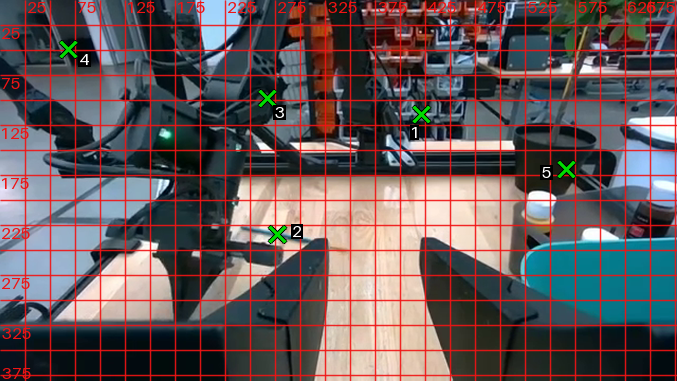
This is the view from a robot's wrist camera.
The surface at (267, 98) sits 37cm from the camera.
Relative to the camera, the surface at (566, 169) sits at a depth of 52cm.
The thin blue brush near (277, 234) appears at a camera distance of 50cm.
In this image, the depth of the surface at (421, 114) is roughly 219cm.
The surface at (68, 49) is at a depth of 493cm.
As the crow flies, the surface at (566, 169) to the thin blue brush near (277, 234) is 45cm.
